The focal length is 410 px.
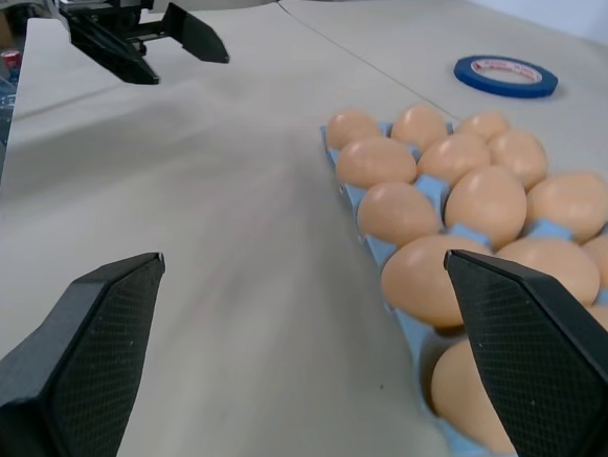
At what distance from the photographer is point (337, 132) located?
30.8cm

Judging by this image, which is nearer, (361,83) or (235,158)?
(235,158)

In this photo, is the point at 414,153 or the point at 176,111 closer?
the point at 414,153

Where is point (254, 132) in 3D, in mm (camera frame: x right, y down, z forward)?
(-44, -85, 364)

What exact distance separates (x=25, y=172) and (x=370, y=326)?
27.9 centimetres

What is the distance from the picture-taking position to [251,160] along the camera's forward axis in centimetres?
32.8

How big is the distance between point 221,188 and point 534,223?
199mm

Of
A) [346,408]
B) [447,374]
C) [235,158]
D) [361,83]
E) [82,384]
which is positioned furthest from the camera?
[361,83]

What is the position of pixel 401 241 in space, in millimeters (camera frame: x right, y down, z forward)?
(49, 6, 210)

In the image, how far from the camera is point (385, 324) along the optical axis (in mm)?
214

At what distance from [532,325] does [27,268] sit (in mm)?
255

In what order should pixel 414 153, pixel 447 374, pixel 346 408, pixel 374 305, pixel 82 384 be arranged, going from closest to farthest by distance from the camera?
pixel 82 384 → pixel 447 374 → pixel 346 408 → pixel 374 305 → pixel 414 153

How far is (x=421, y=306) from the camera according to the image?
17.6cm

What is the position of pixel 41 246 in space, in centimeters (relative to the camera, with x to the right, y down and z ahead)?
(-16.1, 1.1, 24.5)

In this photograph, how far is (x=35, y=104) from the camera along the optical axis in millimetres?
394

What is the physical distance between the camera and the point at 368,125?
307 millimetres

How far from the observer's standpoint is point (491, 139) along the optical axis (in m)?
0.28

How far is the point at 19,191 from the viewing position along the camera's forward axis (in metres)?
0.29

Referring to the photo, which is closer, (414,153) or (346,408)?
(346,408)

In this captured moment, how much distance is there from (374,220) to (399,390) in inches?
3.24

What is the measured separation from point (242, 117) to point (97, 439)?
35.0 centimetres

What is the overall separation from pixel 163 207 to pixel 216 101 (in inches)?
6.89

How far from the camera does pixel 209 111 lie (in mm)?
393
